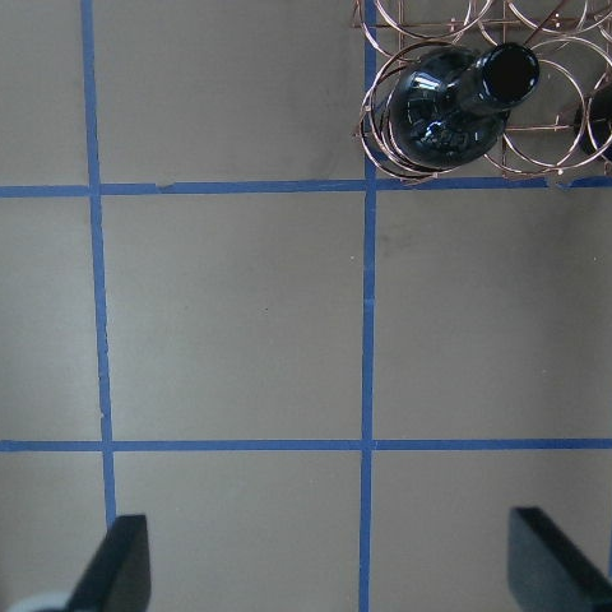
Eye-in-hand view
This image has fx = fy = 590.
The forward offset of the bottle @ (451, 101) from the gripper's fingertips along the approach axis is 6.8 in.
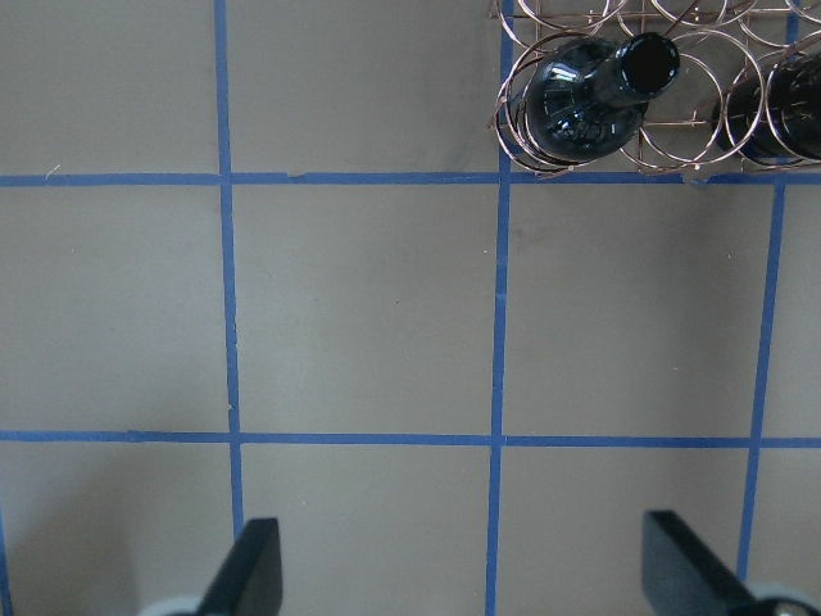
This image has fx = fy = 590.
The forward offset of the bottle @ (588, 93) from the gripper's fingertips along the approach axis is 6.6 in.
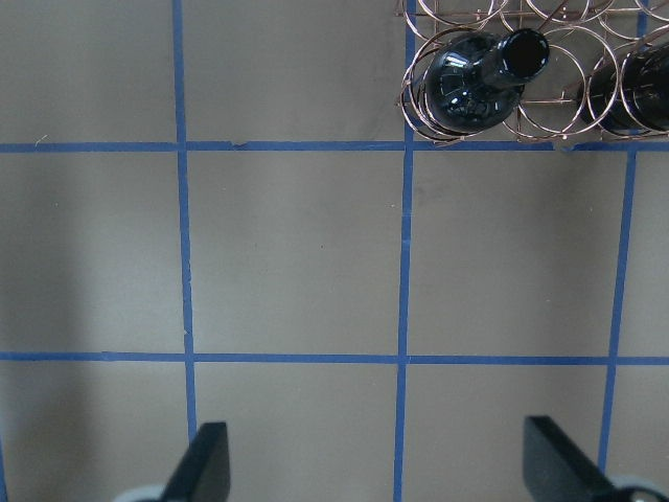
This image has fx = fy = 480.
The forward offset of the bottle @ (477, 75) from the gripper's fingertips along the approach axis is 6.6 in.
